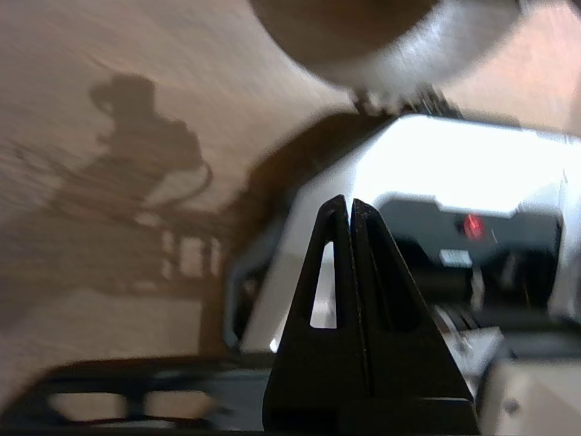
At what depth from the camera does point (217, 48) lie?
660mm

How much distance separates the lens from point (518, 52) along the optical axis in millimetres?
709

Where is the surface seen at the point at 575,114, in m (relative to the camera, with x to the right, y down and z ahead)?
(0.572, -0.207, 0.754)

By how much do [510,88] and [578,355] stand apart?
0.592 metres

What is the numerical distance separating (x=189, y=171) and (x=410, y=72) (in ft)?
1.409

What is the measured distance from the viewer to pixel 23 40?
63.9cm

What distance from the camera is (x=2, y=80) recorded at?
25.76 inches

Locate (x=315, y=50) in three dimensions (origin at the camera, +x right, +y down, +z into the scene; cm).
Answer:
(4.4, -28.4, 67.3)

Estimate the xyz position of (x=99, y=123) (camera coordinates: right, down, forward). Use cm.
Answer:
(-31.6, -15.7, 68.4)

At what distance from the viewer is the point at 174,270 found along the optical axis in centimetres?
78.7

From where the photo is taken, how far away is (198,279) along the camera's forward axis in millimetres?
797

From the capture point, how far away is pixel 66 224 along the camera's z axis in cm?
73.9

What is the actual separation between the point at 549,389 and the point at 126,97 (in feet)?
2.257

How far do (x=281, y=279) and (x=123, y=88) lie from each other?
42.3 centimetres

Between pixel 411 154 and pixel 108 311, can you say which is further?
pixel 108 311

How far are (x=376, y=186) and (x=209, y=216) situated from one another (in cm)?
37.8

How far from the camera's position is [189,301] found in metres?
0.814

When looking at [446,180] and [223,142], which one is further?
[223,142]

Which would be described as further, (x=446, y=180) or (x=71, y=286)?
(x=71, y=286)

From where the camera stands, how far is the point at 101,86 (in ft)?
2.184

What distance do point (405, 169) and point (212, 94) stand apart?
371 millimetres
